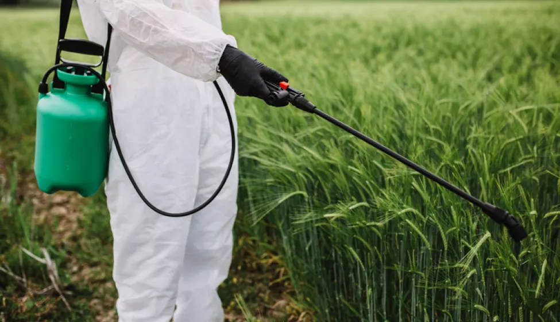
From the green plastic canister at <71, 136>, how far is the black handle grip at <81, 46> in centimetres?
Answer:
19
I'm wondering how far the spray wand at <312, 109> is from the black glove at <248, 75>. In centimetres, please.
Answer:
15
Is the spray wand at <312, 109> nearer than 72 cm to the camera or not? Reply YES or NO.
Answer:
NO
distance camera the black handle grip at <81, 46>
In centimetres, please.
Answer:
160
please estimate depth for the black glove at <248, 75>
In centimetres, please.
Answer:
149
